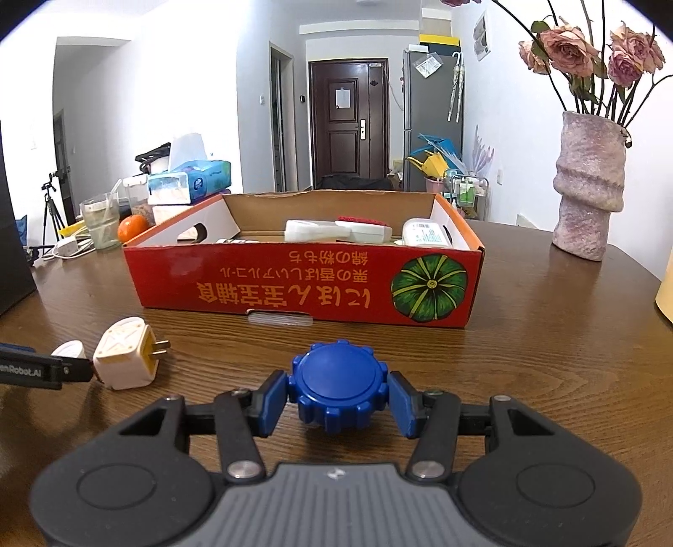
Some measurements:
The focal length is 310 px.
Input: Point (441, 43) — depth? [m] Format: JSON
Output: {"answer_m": 2.08}
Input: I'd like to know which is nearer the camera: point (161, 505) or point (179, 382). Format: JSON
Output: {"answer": "point (161, 505)"}
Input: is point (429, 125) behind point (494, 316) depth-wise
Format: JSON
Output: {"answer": true}
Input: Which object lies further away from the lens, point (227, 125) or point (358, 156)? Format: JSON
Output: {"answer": "point (358, 156)"}
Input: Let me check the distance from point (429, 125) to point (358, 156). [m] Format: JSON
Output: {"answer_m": 2.00}
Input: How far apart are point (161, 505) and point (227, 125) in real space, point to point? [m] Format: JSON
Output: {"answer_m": 2.97}
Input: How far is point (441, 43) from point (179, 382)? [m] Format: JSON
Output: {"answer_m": 3.34}
